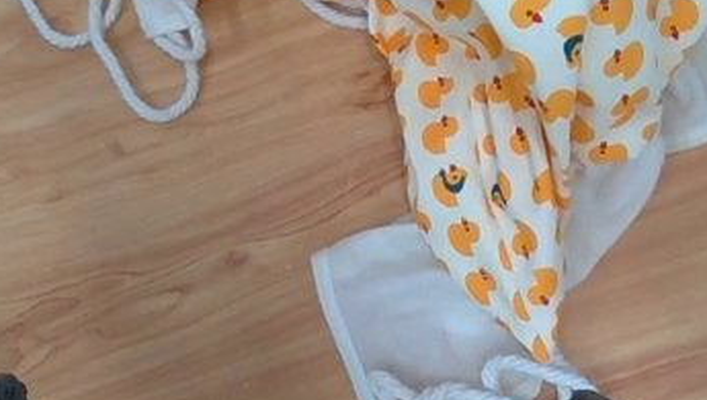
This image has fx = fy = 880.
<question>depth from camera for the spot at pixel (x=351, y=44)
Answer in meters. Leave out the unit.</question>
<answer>0.435</answer>
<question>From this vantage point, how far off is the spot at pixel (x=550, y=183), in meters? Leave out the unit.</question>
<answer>0.342</answer>
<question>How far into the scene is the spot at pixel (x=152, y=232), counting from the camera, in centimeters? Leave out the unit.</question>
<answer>42.1</answer>
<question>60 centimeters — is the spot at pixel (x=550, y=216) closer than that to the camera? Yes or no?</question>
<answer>yes</answer>
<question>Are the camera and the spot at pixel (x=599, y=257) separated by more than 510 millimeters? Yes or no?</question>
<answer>no</answer>
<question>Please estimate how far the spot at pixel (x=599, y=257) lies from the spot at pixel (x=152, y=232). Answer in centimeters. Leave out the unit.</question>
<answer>20.7</answer>
